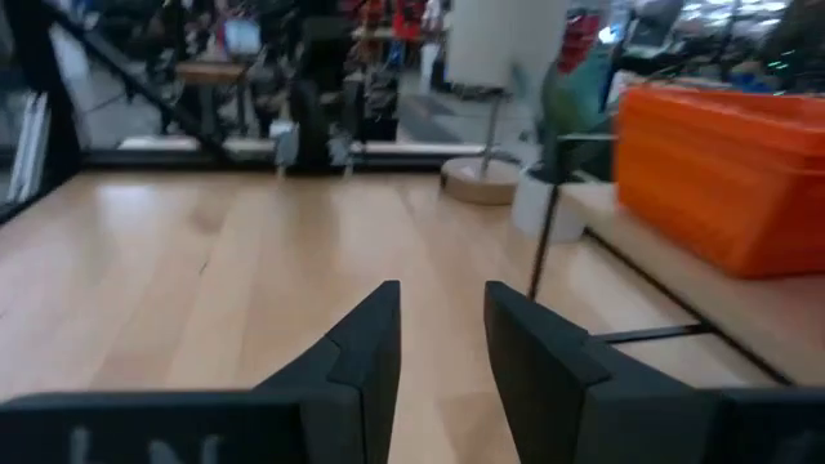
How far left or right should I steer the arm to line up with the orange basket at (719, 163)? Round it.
right 13 cm
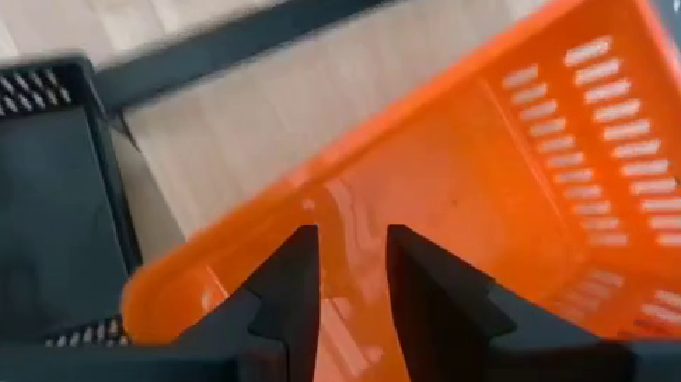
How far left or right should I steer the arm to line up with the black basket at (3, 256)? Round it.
left 18 cm
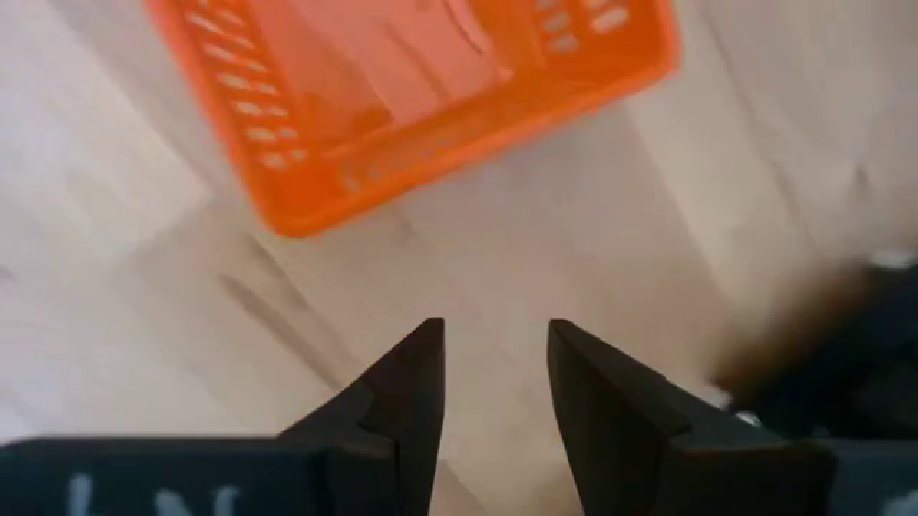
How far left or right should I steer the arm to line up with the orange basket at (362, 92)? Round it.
left 4 cm
